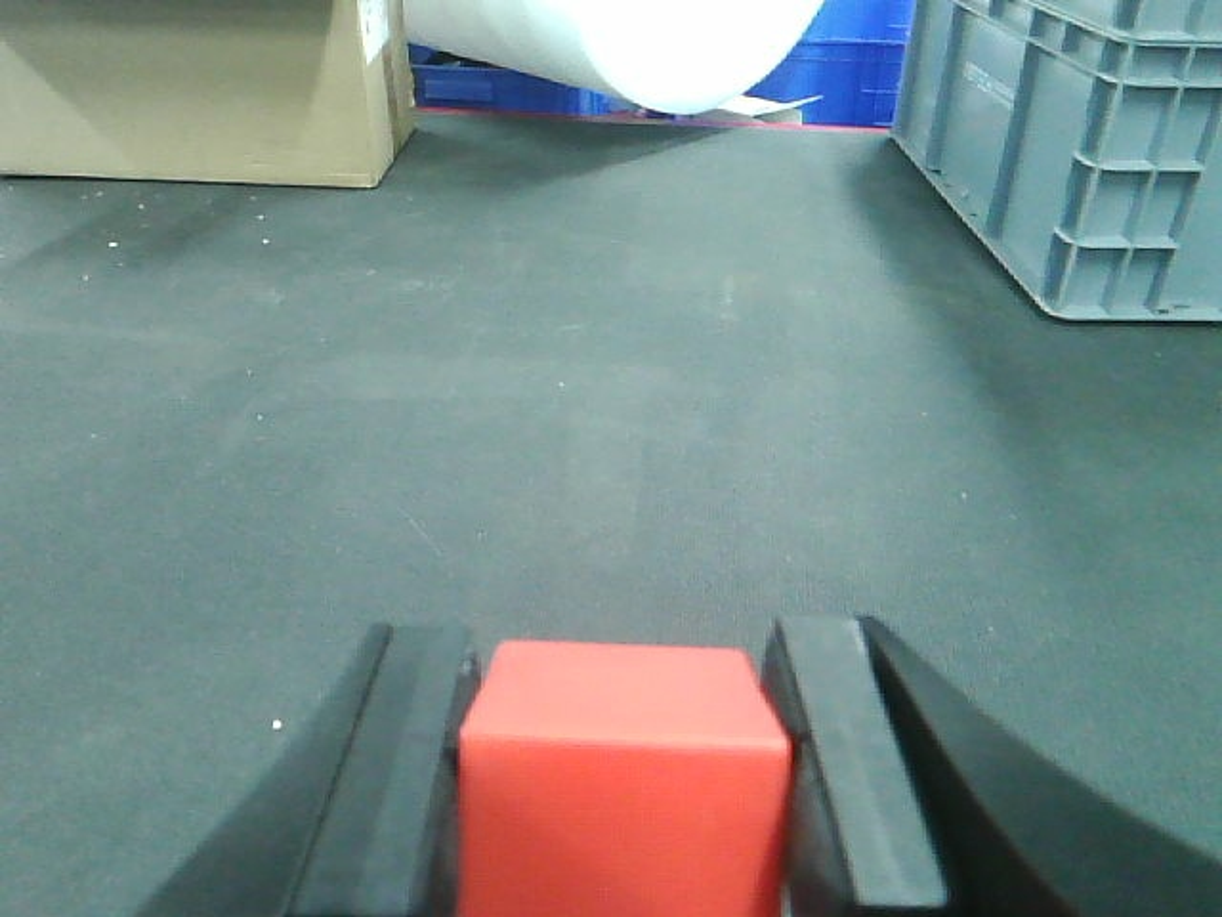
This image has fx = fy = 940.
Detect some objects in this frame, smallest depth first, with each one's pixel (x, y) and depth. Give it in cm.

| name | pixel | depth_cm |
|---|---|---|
| gray plastic crate | [1089, 161] | 72.0 |
| cardboard box | [285, 92] | 101.2 |
| blue plastic crate | [449, 85] | 136.7 |
| blue plastic crate | [856, 83] | 149.8 |

